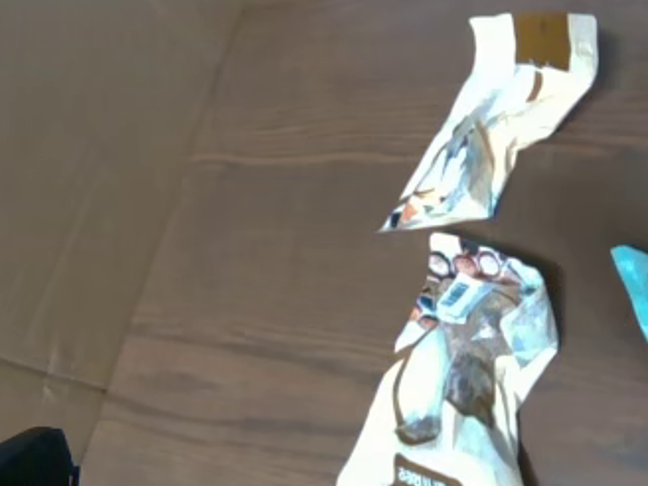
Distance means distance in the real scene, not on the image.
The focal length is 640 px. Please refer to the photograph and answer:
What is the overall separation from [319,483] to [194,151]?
394mm

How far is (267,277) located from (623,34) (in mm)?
372

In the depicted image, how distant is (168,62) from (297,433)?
0.417 m

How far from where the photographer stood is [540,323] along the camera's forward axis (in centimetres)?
41.2

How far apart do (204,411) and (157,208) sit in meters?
0.229

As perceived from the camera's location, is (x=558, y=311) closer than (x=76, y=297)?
Yes

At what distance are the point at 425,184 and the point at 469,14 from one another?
205 millimetres

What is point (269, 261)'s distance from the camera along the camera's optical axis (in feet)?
1.990

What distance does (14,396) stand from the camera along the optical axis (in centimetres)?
57.4

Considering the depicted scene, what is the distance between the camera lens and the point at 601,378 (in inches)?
16.36

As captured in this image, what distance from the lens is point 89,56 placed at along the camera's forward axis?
2.042 ft

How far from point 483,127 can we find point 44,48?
390 mm

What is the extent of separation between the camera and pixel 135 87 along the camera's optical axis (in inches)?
26.20

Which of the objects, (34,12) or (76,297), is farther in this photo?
(76,297)

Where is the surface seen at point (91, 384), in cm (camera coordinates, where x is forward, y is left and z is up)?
(63.5, 22.1, -13.5)

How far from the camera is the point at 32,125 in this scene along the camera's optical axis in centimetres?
57.8

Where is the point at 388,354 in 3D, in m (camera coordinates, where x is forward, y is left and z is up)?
(0.504, -0.051, -0.088)

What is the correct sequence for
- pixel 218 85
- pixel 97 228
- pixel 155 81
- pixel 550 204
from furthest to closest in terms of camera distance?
pixel 218 85 > pixel 155 81 > pixel 97 228 > pixel 550 204

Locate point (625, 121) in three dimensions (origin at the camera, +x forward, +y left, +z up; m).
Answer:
(0.478, -0.233, 0.094)

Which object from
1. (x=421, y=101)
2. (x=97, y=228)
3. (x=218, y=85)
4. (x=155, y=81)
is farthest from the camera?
(x=218, y=85)

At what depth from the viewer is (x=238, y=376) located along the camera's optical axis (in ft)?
1.880

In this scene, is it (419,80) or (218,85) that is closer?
(419,80)

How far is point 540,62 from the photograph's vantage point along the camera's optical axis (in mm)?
478
